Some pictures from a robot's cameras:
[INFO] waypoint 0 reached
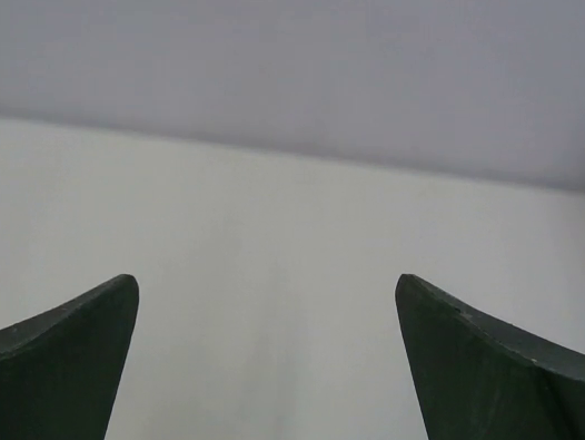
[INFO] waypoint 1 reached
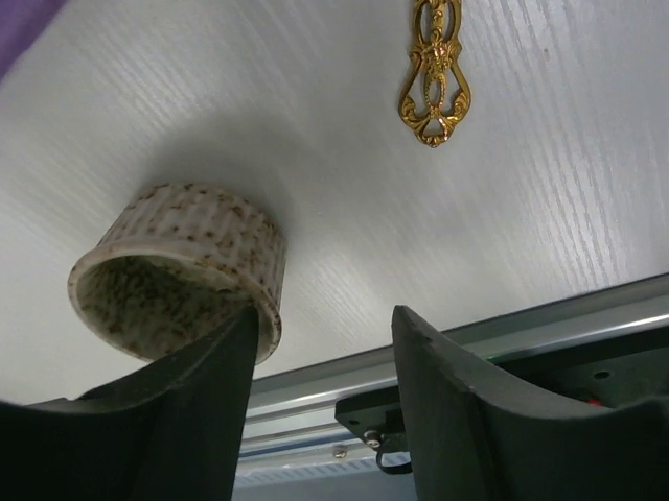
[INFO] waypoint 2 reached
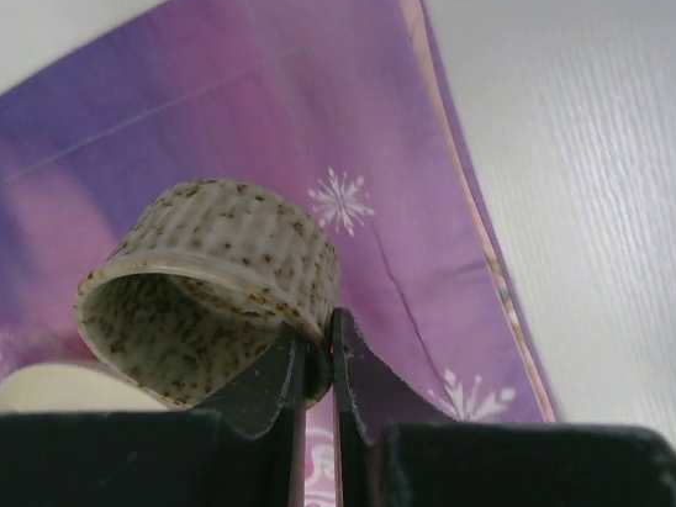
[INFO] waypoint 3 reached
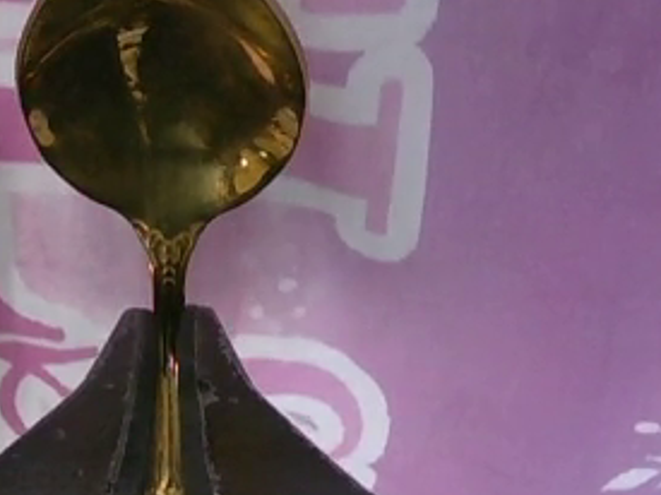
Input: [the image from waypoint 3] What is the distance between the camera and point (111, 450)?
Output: About 0.088 metres
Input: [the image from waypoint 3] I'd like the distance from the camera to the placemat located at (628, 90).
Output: About 0.140 metres
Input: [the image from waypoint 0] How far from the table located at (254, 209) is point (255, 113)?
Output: About 0.125 metres
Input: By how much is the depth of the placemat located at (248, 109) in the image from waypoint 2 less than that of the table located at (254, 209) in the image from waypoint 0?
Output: 0.236 metres
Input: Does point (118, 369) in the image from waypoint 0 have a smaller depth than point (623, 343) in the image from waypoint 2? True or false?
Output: True
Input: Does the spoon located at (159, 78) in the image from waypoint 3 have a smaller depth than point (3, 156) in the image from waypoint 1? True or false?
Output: True
